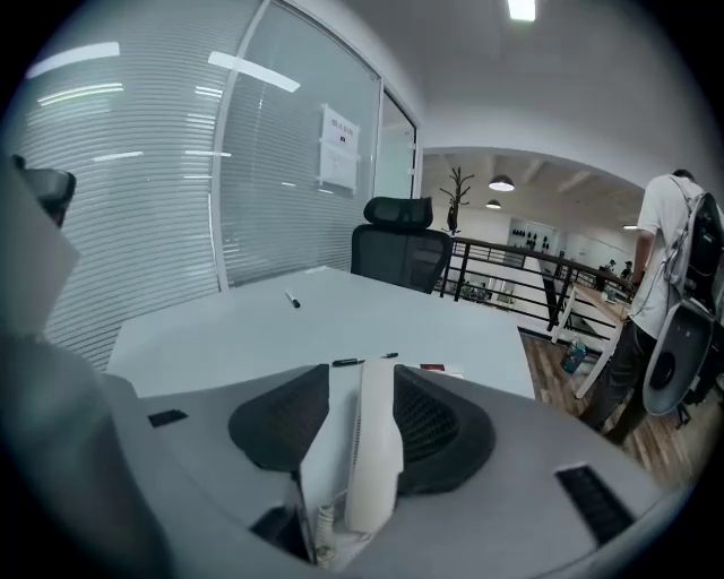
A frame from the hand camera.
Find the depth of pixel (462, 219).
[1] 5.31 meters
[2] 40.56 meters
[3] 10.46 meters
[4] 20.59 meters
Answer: [1] 5.31 meters
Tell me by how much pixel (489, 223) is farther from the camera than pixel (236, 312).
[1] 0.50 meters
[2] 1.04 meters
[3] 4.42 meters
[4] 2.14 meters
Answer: [3] 4.42 meters
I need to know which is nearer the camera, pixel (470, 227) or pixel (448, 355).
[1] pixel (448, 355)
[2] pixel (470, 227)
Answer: [1] pixel (448, 355)
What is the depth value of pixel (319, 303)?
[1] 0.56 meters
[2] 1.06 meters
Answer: [1] 0.56 meters
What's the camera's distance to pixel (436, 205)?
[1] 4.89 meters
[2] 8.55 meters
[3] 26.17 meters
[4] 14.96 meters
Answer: [1] 4.89 meters
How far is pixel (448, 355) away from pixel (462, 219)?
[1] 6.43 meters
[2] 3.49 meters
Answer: [1] 6.43 meters
